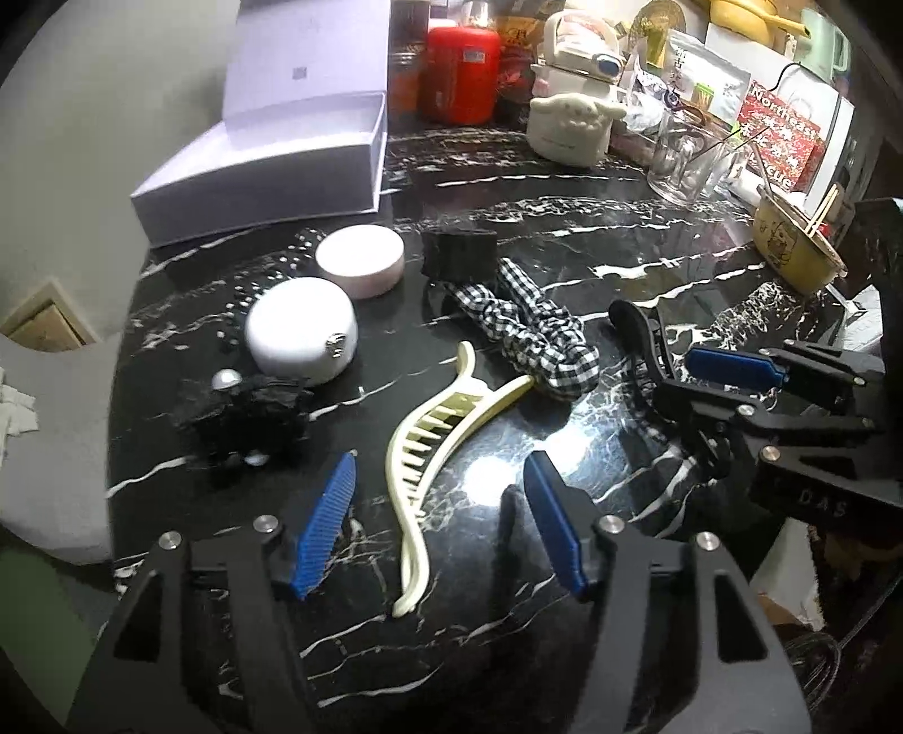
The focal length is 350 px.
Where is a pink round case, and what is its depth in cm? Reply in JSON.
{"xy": [361, 260], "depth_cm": 18.0}
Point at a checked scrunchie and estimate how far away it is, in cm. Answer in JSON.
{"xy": [530, 327], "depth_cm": 16.1}
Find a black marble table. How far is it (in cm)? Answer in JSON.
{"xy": [564, 237], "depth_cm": 24.3}
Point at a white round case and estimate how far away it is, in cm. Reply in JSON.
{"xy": [301, 333], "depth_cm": 13.0}
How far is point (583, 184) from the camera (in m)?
0.31
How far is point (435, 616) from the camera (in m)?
0.10
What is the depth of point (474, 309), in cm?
17.2
